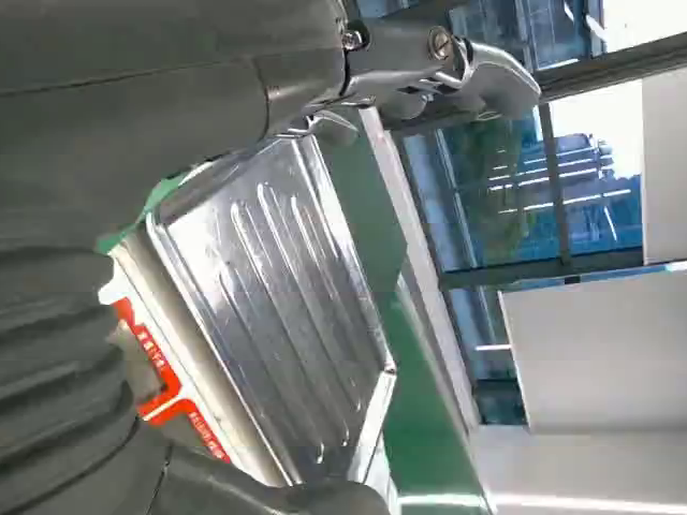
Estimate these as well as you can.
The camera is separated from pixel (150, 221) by 0.254 m.
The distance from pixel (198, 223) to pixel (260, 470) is 0.170 m.
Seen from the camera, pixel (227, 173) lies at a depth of 0.327 m.
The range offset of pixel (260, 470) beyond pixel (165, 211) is 0.047 m.
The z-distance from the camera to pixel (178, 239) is 0.271 m.
